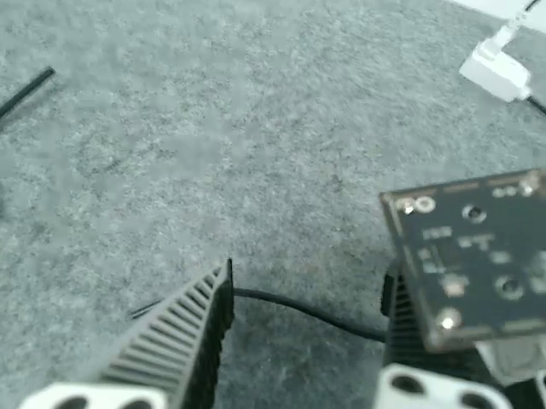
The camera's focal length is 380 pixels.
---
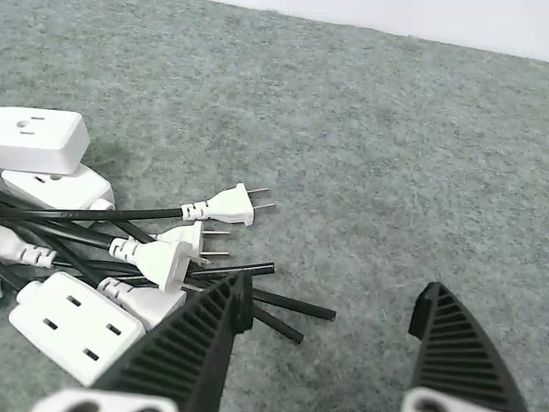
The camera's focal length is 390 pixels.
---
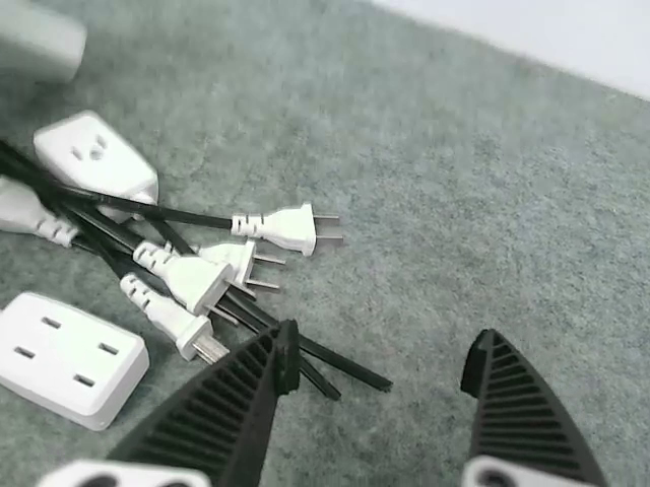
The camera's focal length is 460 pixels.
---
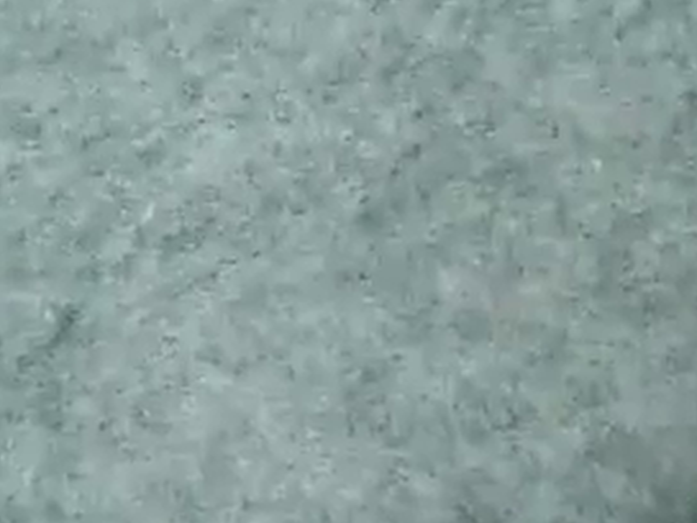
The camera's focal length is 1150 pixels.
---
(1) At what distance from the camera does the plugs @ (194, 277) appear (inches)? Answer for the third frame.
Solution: 6.9 inches
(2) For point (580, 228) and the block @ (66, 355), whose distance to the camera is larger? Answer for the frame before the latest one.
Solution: point (580, 228)
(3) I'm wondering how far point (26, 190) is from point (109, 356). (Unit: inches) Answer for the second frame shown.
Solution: 4.0 inches
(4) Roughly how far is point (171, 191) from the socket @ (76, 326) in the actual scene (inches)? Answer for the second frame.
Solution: 3.4 inches
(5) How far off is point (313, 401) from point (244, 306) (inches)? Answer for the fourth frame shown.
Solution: 1.0 inches
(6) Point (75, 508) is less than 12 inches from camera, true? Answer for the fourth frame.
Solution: yes
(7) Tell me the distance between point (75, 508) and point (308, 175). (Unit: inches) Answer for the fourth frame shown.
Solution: 3.1 inches
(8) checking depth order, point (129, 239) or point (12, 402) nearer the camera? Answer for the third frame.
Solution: point (12, 402)
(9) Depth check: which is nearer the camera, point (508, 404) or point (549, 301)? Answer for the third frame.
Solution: point (508, 404)
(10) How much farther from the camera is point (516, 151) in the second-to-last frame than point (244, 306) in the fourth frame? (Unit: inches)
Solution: 2.6 inches
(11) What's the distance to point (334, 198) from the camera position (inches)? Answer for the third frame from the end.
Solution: 9.1 inches
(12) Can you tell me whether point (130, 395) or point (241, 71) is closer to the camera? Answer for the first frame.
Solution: point (130, 395)
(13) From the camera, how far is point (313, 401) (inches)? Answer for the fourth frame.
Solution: 7.9 inches
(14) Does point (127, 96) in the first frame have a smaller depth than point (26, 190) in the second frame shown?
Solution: no
